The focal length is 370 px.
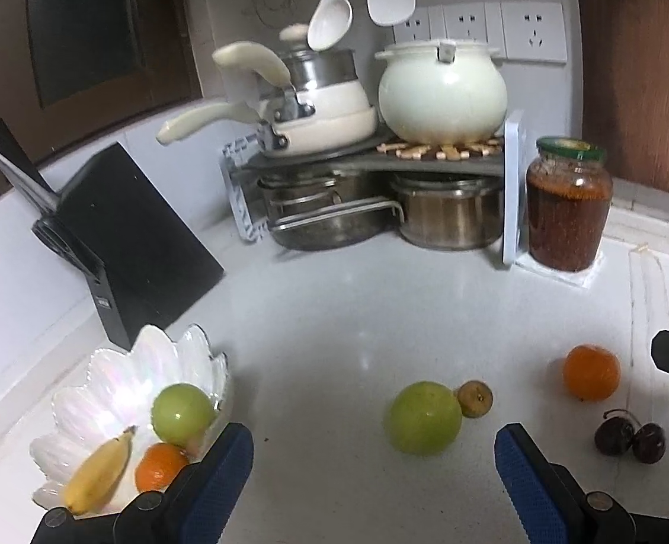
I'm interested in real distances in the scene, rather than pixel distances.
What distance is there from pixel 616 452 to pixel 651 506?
0.162ft

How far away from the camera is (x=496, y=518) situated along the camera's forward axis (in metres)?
0.162

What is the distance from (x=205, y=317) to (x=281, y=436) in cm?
21.5

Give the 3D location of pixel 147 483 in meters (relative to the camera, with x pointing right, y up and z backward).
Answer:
(-0.125, -0.128, -0.183)

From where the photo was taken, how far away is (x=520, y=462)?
0.080m

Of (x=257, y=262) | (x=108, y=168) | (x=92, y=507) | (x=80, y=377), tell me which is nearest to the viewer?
(x=92, y=507)

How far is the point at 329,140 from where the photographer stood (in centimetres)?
44.0

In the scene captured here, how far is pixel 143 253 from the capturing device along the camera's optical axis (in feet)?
1.244

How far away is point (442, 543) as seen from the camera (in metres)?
0.158

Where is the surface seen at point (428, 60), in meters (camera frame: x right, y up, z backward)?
(0.093, 0.235, -0.340)

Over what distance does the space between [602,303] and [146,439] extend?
0.461 m

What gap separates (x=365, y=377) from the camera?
0.289 meters

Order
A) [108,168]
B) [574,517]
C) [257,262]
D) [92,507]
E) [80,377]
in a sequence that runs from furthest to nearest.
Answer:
[257,262] → [80,377] → [108,168] → [92,507] → [574,517]

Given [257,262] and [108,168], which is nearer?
[108,168]

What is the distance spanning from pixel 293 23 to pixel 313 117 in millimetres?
205

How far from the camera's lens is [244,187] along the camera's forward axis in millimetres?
526

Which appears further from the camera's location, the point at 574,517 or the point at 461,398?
the point at 461,398

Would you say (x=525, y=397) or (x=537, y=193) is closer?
(x=525, y=397)

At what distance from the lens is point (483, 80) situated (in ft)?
1.125

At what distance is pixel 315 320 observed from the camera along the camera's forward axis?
37.1 centimetres

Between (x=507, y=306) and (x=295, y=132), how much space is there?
32.1 cm

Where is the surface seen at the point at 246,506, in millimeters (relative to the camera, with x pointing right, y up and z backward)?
(-64, -154, -204)

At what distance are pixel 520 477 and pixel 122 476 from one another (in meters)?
0.293
